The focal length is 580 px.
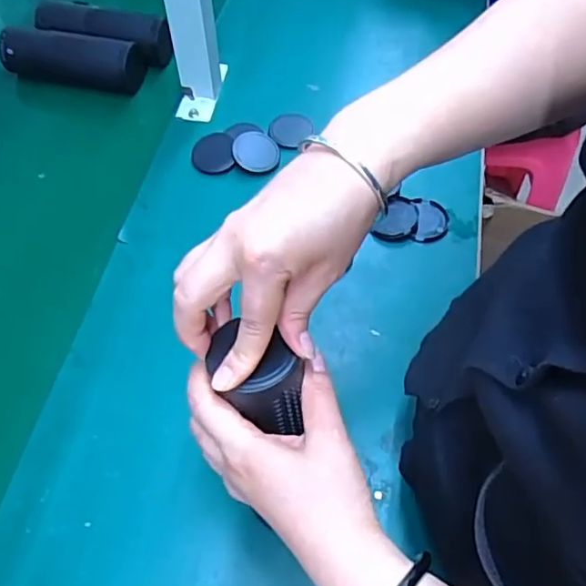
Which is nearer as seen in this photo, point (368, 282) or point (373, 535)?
point (373, 535)

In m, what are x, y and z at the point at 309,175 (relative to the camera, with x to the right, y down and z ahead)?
(0.009, -0.060, 0.296)

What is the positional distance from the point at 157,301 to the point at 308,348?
282 mm

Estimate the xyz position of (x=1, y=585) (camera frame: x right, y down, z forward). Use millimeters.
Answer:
(-211, 211, 419)

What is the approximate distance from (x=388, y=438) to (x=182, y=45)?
461mm

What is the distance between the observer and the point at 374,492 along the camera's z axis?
1.476ft

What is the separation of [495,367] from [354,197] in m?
0.10

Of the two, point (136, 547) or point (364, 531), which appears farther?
point (136, 547)

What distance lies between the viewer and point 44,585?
41.7 cm

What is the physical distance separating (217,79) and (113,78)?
0.425ft

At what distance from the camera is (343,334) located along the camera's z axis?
0.52 m

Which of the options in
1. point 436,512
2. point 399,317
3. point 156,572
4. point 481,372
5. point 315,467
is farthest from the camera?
point 399,317

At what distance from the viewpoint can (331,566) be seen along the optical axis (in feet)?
0.92

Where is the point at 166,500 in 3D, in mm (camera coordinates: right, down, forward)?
(-97, 161, 450)

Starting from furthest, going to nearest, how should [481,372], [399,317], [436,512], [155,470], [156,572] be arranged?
1. [399,317]
2. [155,470]
3. [156,572]
4. [436,512]
5. [481,372]

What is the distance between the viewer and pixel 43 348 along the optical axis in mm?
860

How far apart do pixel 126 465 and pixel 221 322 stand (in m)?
0.19

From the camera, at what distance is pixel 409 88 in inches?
12.51

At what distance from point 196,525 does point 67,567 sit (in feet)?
0.31

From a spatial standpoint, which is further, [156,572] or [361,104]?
[156,572]

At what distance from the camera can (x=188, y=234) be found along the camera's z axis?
23.62 inches

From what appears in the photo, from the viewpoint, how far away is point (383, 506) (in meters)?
0.44

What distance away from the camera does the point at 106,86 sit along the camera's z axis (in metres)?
0.70
